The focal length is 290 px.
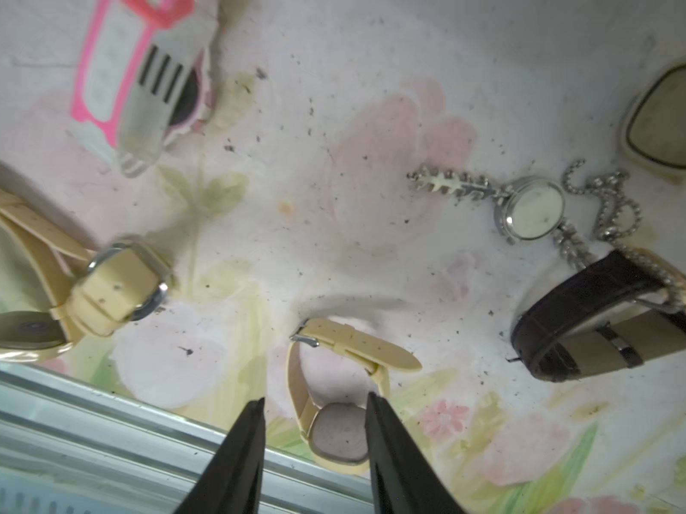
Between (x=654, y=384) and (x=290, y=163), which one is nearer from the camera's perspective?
(x=290, y=163)

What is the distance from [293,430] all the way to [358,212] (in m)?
0.131

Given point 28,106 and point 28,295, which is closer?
point 28,106

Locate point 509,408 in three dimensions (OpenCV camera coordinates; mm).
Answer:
(95, 82, 180)

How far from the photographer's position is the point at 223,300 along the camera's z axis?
13.9 cm

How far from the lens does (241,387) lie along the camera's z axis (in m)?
0.159

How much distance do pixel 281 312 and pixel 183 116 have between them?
0.297 ft

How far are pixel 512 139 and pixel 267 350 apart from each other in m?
0.144

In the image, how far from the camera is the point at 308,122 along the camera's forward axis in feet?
0.372

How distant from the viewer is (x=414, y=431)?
0.182 meters

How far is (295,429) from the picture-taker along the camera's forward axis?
0.175 meters

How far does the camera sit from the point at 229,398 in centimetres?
16.2

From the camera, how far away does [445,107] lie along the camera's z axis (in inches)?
4.61

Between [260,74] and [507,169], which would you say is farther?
[507,169]

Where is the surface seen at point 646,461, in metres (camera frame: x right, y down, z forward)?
(0.188, 0.119, 0.205)

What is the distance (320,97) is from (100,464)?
0.790 ft

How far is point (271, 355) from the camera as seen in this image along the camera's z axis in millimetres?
153

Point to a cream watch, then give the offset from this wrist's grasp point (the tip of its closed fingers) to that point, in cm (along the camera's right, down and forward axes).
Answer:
(335, 435), offset (0.5, 3.6, 5.4)
